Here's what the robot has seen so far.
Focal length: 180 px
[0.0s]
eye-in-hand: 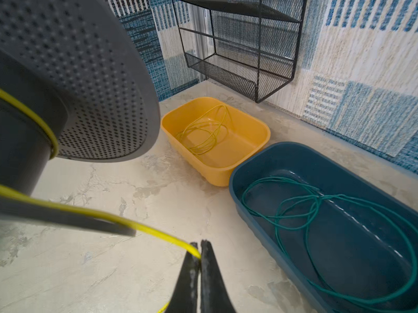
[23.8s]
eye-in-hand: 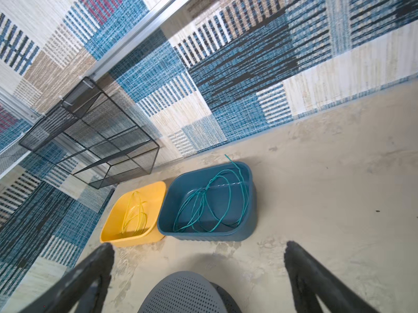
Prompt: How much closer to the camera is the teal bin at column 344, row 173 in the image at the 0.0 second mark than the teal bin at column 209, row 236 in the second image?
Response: 2.8 inches

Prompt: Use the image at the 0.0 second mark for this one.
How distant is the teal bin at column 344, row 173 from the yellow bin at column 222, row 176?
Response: 7.2 inches

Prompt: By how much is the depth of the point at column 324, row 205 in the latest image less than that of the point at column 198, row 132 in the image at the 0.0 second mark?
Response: 5.7 inches

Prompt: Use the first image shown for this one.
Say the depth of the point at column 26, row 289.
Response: 10.6 inches

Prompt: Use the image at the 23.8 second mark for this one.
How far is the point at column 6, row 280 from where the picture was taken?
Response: 20.6 inches

